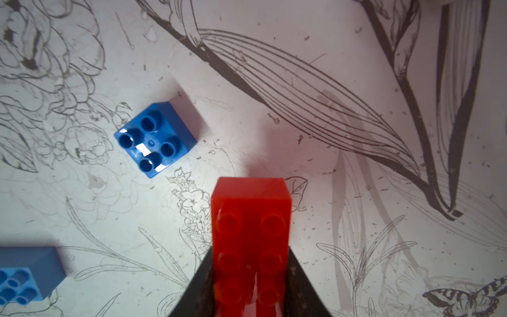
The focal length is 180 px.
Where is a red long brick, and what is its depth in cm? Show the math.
Position in the image: (250, 233)
Opposite edges: (212, 247), (288, 247)
Size in the image = 288 - 212 = 76 px
Actual size: about 3.0 cm
Distance from the camera = focal length * actual size / size in the image = 180 * 3.0 / 76 = 7.1 cm
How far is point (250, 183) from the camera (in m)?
0.080
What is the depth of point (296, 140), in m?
0.124
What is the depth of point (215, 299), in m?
0.077
